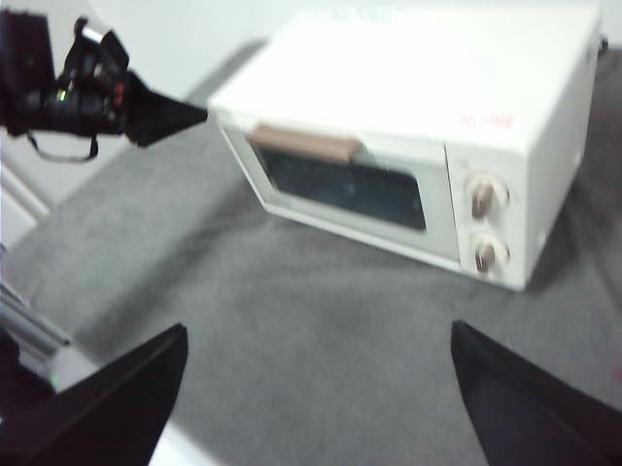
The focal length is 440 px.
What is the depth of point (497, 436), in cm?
9.7
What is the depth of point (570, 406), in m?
0.078
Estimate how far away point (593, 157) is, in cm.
55.1
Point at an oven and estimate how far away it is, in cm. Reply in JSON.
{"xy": [437, 97], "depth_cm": 39.0}
